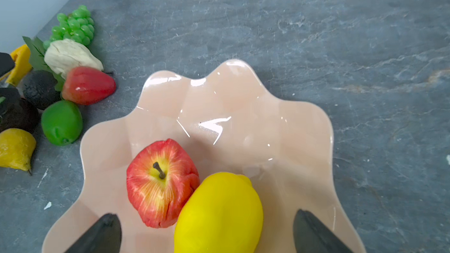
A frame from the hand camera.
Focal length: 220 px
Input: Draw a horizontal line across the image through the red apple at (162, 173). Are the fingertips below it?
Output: Yep.
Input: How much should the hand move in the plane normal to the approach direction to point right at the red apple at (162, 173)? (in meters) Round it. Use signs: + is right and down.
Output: (-0.03, 0.05)
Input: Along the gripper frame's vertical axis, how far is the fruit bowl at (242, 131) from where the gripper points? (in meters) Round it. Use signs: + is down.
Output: 0.05
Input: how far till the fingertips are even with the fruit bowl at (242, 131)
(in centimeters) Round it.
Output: 13
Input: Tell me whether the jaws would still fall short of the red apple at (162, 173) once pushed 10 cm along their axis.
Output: Nope.
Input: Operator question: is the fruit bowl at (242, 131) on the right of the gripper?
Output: Yep.
